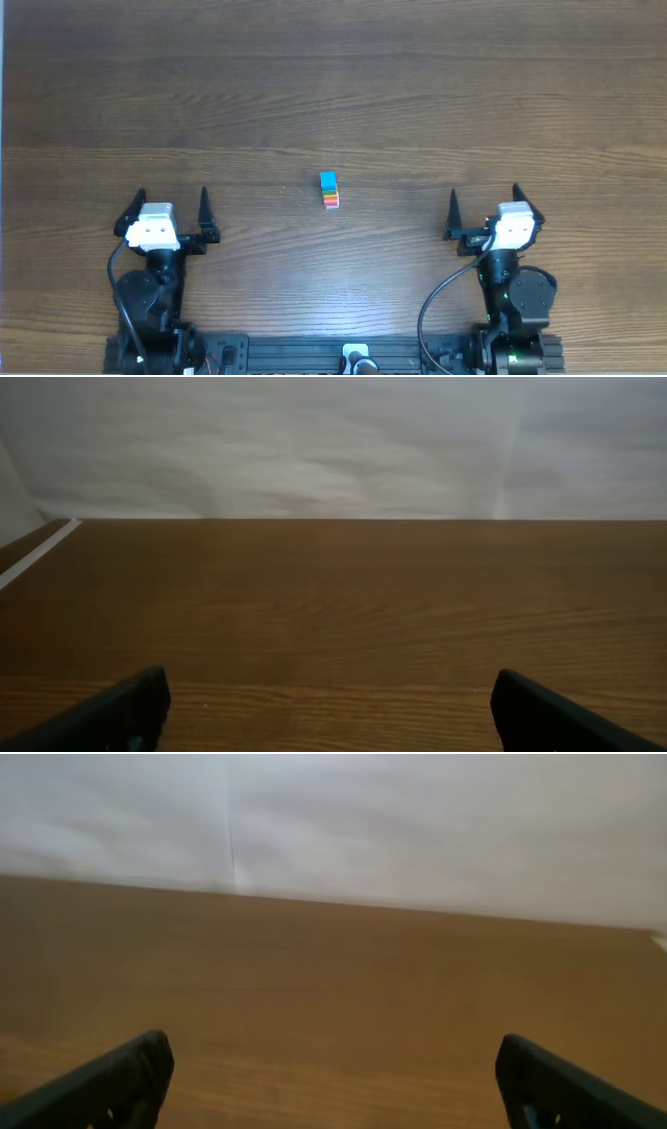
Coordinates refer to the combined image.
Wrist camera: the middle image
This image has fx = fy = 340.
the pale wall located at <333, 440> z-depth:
56.4 cm
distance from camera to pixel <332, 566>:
48.9 cm
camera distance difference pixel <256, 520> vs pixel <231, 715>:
35.7 cm
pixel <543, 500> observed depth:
59.9 cm
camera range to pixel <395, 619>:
38.8 cm
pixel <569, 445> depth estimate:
54.9 cm
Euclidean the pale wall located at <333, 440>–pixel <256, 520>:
20.5 cm
